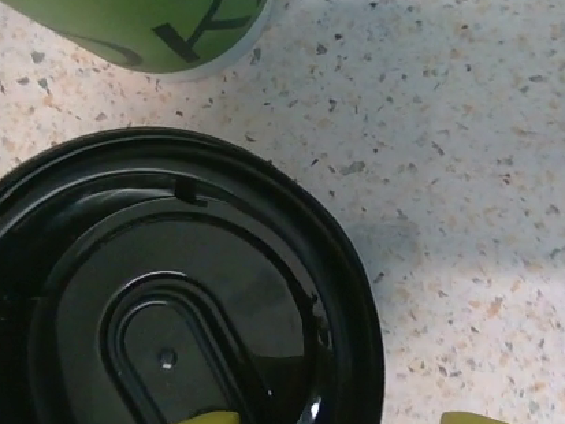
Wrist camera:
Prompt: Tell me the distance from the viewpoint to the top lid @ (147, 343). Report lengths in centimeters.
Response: Roughly 12.2cm

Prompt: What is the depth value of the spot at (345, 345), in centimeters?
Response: Roughly 9.4cm

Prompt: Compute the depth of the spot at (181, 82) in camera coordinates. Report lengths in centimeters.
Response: Roughly 17.4cm

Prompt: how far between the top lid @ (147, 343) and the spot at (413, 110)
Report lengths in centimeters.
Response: Roughly 10.1cm

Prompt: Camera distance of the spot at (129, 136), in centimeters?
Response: Roughly 10.5cm

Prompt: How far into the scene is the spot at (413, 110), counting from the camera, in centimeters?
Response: Roughly 16.2cm

